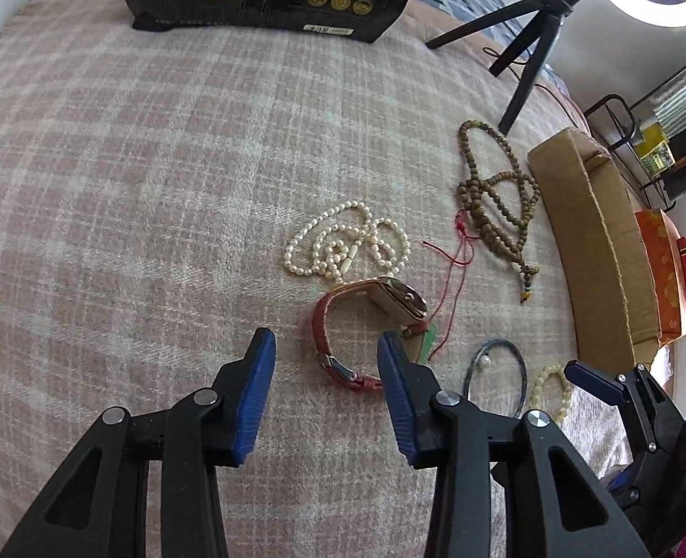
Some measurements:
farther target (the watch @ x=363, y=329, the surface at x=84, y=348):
the watch @ x=363, y=329
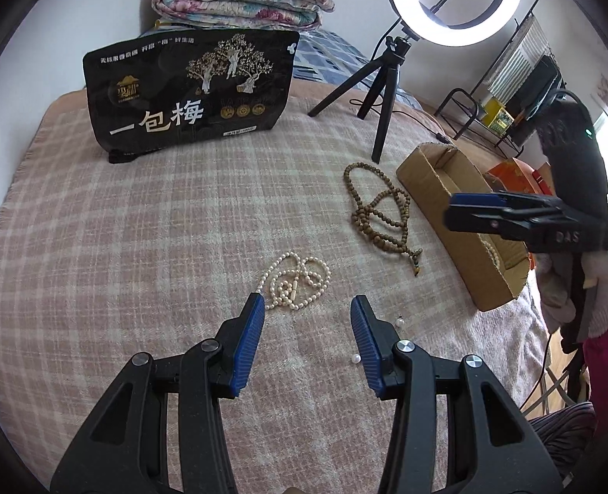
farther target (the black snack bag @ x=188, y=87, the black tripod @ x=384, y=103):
the black tripod
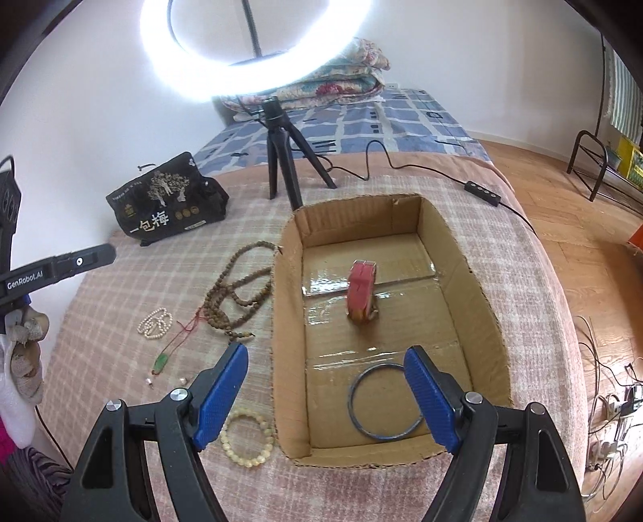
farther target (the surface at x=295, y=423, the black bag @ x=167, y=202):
the black bag @ x=167, y=202
